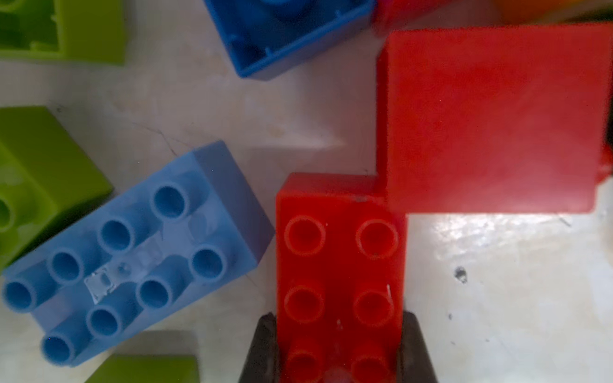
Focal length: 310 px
(1) So how far away from us is the spot at pixel [241, 196] in this picture (inches)? Leave out the unit.
Solution: 3.5
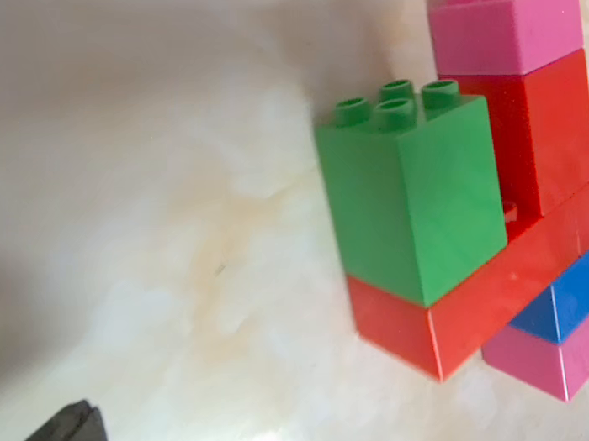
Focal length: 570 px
(2) So how far away from us is the spot at pixel [70, 36] in this picture (inches)? Leave out the unit.
Solution: 4.4
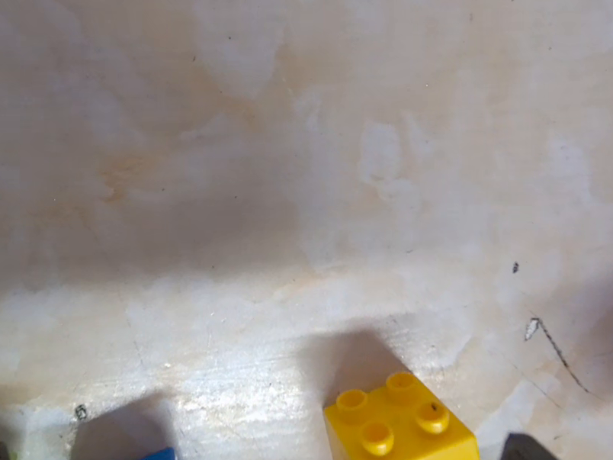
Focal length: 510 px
(3) So how far away from us is the spot at pixel [537, 185] in this picture (inches)? Leave out the unit.
Solution: 6.8
